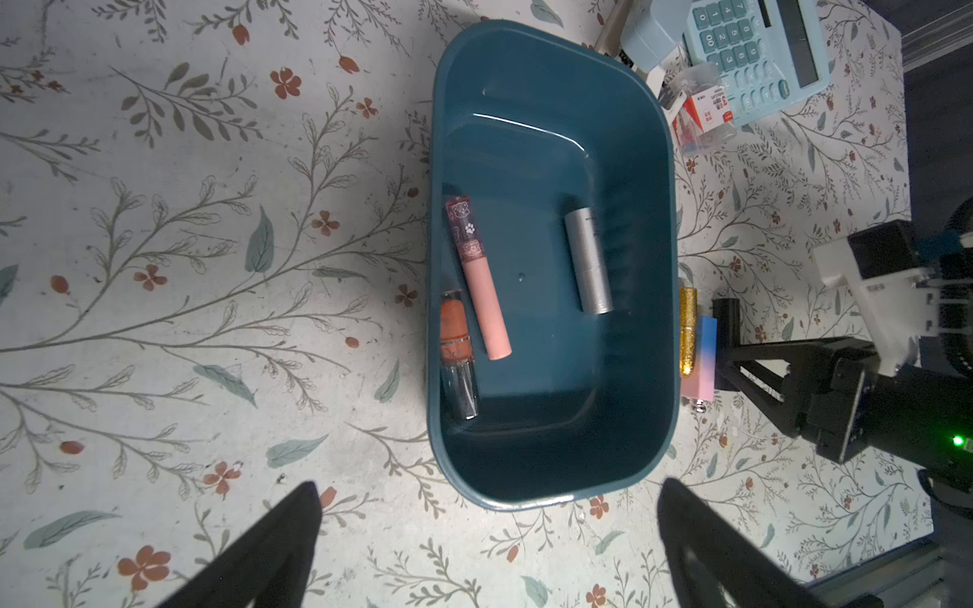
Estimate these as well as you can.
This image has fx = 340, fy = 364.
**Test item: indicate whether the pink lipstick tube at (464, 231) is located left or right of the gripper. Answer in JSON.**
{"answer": "left"}

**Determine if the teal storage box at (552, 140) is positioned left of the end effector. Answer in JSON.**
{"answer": false}

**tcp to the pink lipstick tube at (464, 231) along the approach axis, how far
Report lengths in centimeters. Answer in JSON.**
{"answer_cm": 15.2}

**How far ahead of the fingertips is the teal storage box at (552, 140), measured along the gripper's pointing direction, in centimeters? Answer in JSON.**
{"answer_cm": 22.6}

